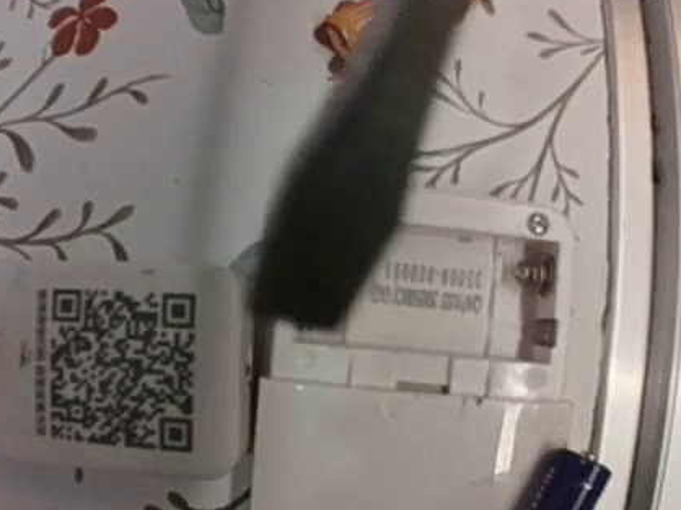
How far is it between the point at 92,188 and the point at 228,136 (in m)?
0.031

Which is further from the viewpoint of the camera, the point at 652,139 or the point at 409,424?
the point at 652,139

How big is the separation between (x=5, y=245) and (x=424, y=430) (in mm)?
93

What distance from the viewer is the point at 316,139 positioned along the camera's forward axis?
109 mm

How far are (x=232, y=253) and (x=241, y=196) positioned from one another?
0.011 meters

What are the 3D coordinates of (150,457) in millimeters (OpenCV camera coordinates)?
(-30, 32, 81)

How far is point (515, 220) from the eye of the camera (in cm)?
10.8

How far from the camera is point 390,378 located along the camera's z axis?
3.52 inches

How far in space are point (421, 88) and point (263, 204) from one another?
0.132 feet

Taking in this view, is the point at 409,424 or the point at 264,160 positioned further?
the point at 264,160

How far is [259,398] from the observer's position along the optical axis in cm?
8.7

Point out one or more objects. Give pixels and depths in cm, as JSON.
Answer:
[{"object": "table", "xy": [20, 109], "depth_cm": 10.9}, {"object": "metal rail", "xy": [672, 158], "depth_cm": 11.2}, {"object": "remote control", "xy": [20, 362], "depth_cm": 8.2}]

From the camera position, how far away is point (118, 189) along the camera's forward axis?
0.352ft

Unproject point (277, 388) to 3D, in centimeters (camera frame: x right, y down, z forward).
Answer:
(-1.0, 2.1, 8.7)

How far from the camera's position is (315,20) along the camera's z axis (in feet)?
0.370

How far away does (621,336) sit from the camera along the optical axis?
107 mm

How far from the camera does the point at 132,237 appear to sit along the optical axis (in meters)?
0.106

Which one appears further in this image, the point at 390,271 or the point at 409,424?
the point at 390,271
